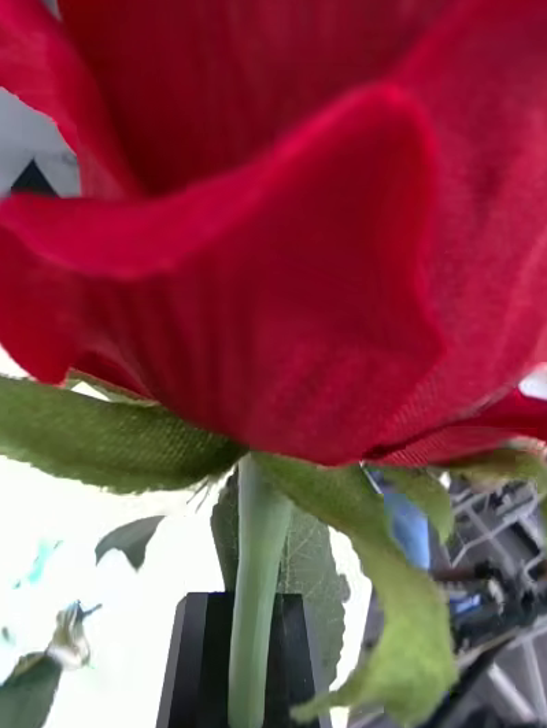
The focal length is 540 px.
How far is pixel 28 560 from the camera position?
17.21 inches

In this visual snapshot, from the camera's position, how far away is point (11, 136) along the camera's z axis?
8.565ft

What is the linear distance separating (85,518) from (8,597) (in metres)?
0.113

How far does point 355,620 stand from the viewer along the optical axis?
30.78 inches

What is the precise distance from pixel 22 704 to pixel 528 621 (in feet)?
3.720

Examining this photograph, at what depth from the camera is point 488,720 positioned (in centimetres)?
226.0

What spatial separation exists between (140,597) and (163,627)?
0.115ft

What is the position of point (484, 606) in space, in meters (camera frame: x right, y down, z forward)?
(0.479, 0.552, 1.260)

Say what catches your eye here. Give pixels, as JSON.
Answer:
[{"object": "bloom", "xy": [265, 148]}]

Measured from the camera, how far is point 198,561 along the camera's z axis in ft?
1.977

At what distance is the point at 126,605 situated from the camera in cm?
49.1

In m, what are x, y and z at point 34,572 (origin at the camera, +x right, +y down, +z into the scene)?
(-0.195, 0.171, 0.436)

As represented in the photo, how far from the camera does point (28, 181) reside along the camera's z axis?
2.217m

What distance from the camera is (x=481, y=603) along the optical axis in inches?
50.14
